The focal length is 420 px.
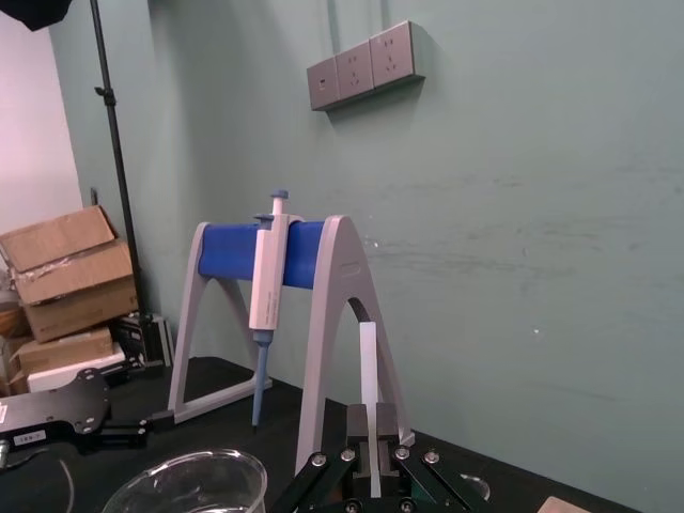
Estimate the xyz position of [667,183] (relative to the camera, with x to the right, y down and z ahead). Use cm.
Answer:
(39.6, -9.9, 51.3)

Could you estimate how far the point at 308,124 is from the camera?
3.068ft

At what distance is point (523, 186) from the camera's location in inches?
24.98

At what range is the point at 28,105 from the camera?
6.754ft

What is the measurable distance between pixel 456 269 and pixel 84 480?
60.3 cm

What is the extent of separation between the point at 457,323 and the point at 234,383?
1.324 feet

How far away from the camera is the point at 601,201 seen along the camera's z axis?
56.6 cm

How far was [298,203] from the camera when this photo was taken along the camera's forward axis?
39.47 inches

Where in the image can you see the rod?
(369, 373)

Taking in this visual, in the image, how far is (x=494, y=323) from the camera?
70.3 centimetres

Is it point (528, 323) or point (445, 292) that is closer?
point (528, 323)

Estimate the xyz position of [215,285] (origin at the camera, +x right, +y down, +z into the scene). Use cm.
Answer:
(-43.5, 7.5, 139.8)

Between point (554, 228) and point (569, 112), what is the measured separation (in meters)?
0.16

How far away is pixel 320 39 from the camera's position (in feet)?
2.85

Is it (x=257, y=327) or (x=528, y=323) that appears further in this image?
(x=528, y=323)

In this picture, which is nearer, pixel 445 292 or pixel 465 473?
pixel 465 473

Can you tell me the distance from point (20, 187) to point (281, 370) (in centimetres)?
181.0

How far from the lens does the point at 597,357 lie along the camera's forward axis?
1.970ft
